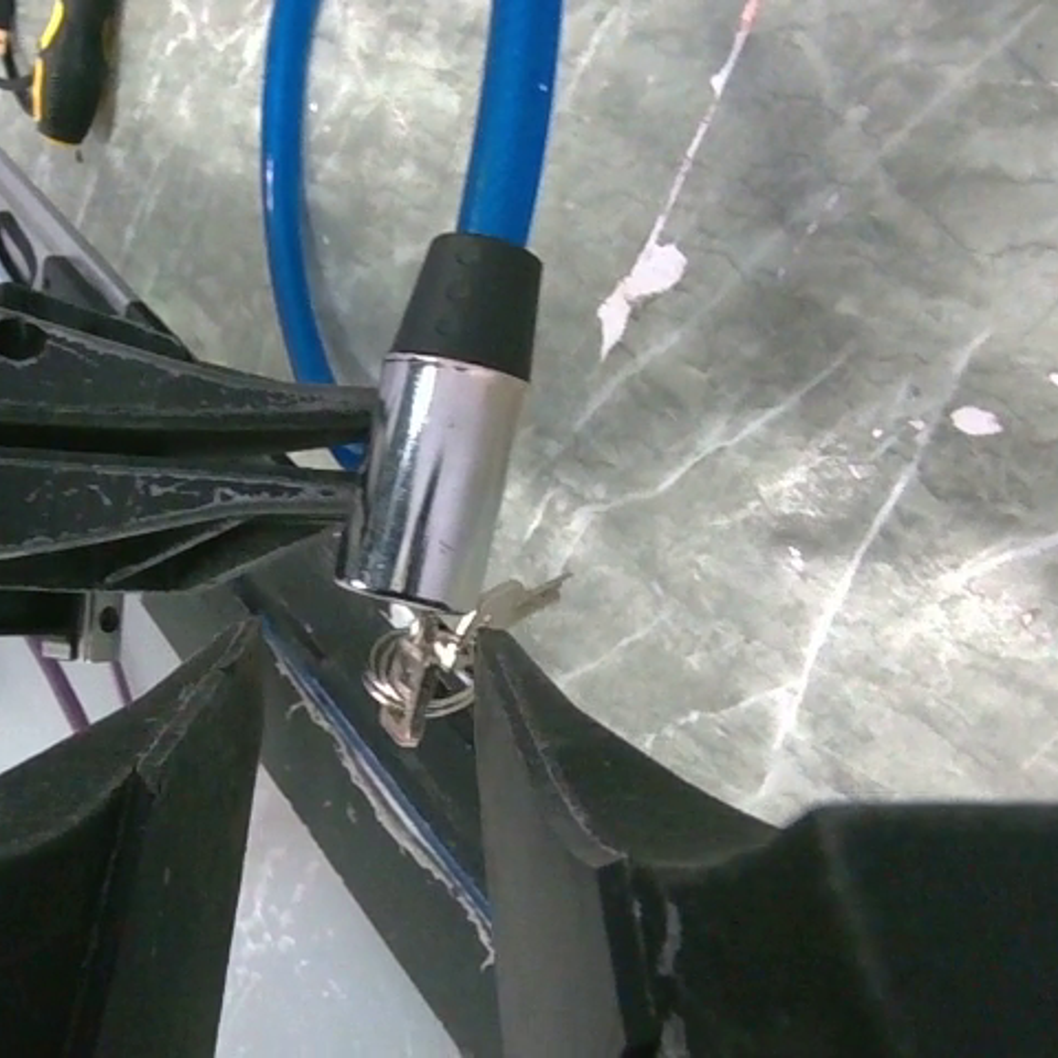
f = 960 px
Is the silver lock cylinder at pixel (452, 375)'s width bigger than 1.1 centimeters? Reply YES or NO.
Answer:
YES
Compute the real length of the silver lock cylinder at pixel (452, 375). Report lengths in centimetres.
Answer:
5.9 centimeters
